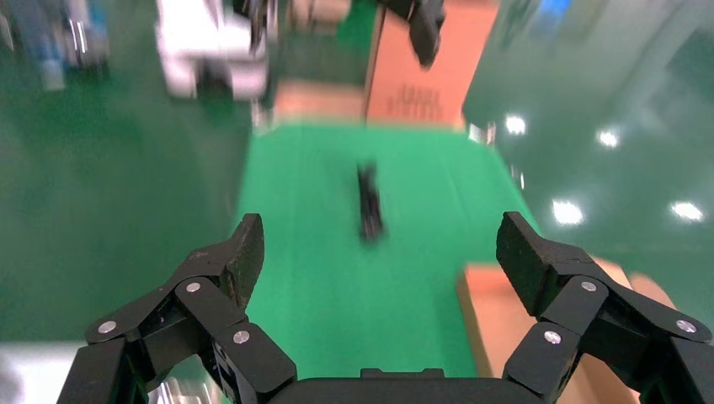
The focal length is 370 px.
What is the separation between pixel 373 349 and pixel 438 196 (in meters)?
0.320

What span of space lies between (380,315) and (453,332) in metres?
0.112

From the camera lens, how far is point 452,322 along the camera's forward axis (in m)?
0.555

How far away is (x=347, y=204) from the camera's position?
660 millimetres

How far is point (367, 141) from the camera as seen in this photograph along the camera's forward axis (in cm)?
79.0

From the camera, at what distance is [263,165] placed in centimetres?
71.4

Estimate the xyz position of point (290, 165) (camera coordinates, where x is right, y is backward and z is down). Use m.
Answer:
(-0.134, -0.710, -0.079)

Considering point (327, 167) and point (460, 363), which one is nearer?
point (460, 363)

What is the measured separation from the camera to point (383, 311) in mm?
553

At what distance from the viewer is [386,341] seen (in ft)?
1.719

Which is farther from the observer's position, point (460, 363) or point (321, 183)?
point (321, 183)

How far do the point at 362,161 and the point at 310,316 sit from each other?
0.349 metres

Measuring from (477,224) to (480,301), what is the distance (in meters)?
0.159

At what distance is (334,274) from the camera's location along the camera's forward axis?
22.91 inches

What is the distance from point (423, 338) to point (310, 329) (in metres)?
0.164

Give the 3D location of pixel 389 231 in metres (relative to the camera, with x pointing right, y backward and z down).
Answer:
(0.052, -0.641, 0.043)

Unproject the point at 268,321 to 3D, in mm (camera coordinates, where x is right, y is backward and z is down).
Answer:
(-130, -524, 165)

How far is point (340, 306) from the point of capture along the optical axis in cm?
55.1

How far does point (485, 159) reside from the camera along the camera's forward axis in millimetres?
812

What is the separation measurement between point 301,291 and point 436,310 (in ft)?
0.684
